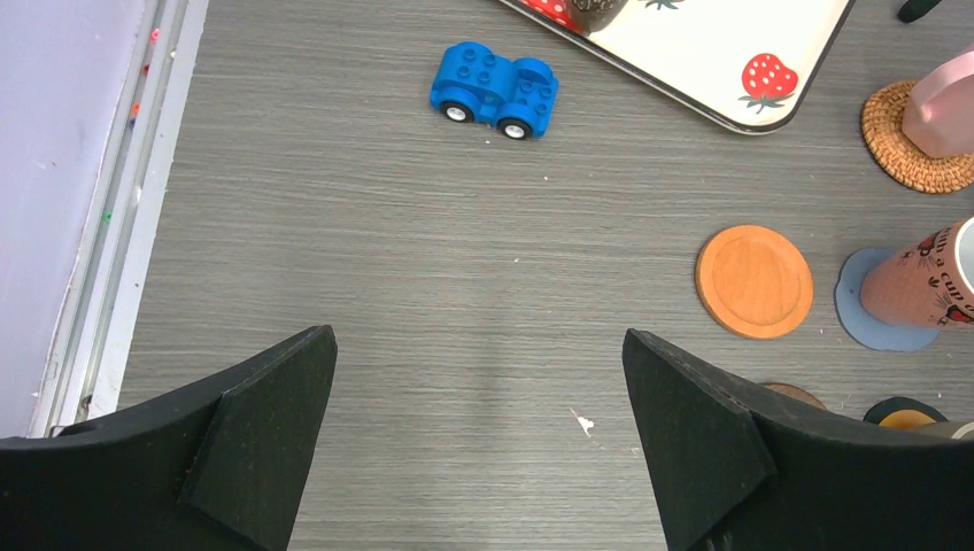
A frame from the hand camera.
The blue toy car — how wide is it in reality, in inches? 1.9in
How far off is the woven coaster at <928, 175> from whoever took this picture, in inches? 16.1in
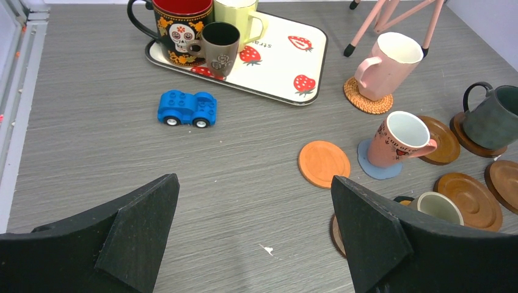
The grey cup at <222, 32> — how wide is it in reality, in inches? 3.0in
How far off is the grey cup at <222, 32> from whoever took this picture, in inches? 18.9in
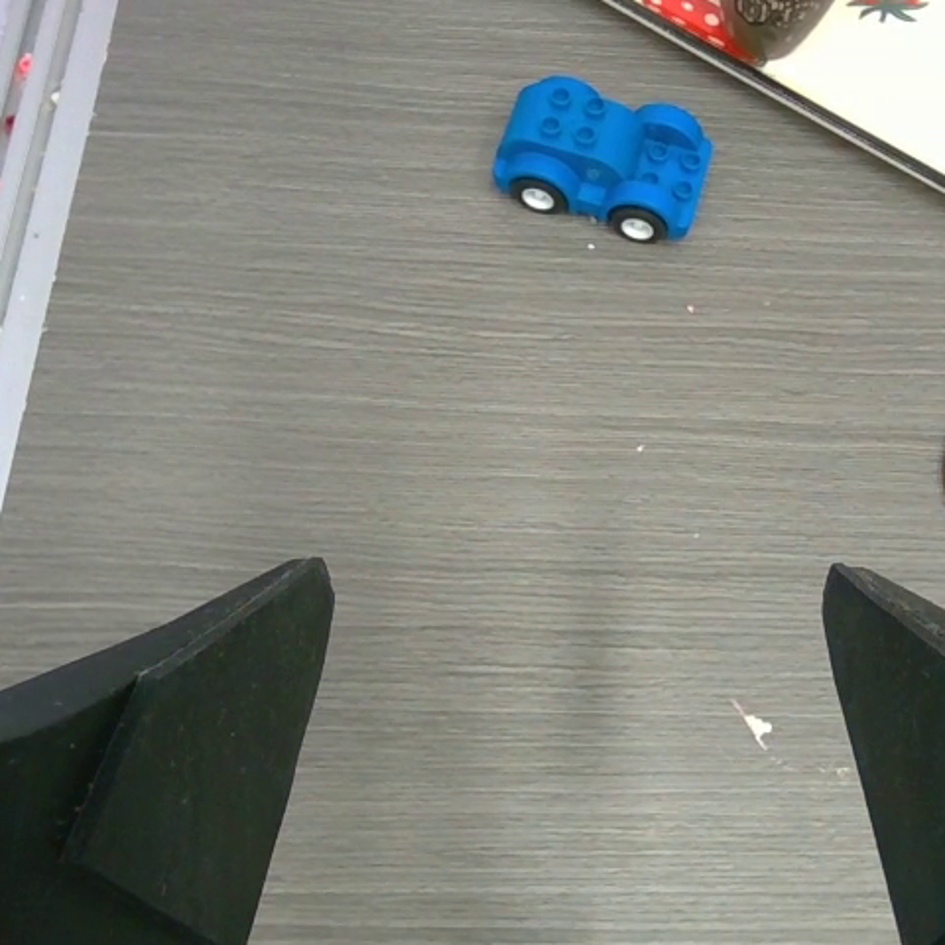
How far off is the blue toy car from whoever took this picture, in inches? 14.7in
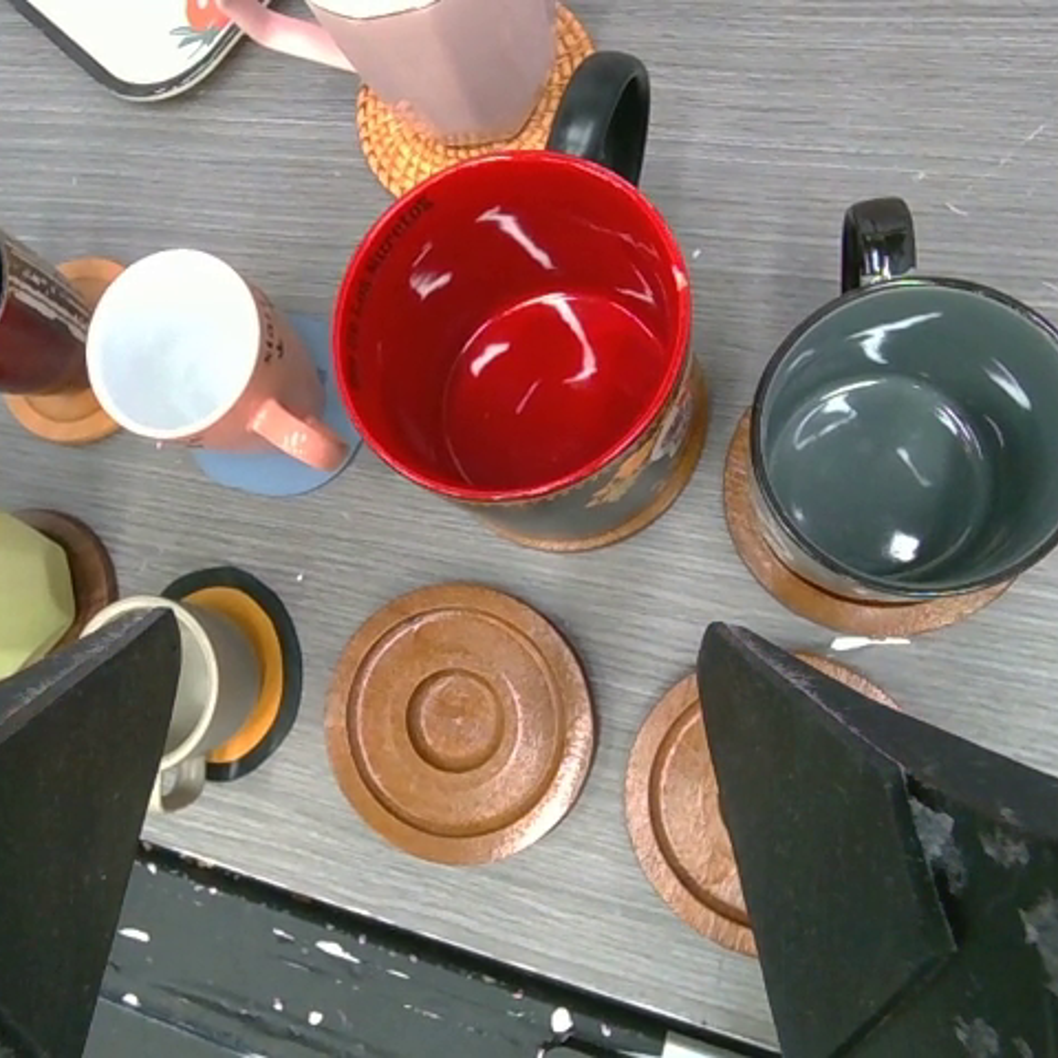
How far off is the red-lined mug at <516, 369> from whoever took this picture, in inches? 14.6in
